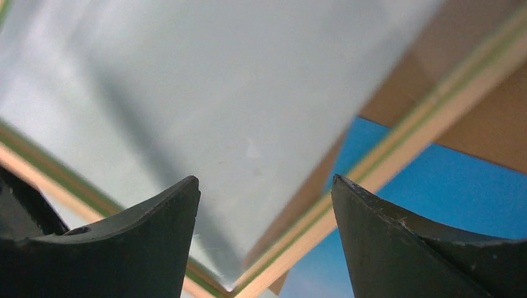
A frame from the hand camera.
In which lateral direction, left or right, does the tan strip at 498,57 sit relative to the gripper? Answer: right
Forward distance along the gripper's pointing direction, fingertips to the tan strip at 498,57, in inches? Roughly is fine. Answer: 4 in
